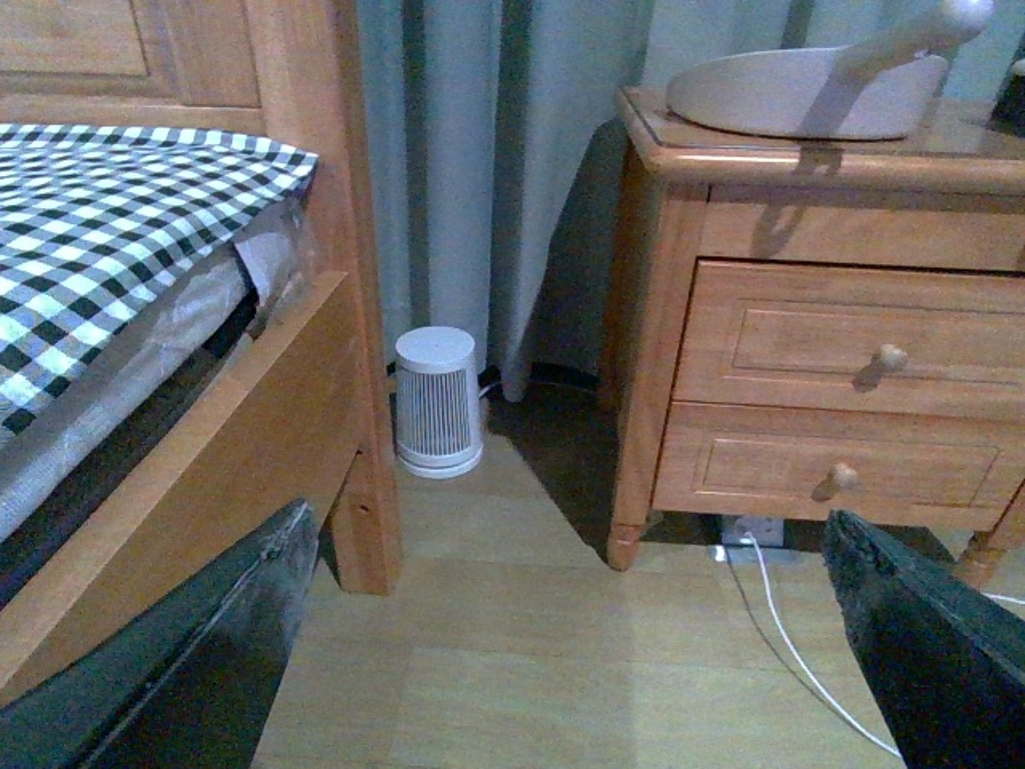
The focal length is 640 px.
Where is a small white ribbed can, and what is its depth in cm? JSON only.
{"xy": [436, 402], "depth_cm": 87.5}
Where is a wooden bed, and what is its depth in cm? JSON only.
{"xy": [306, 434], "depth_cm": 43.7}
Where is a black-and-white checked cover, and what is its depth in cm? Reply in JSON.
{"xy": [112, 210], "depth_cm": 32.2}
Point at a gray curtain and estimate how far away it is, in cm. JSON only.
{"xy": [466, 161], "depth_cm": 84.7}
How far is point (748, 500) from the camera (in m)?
0.690
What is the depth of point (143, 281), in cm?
29.8
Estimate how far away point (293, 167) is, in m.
0.438
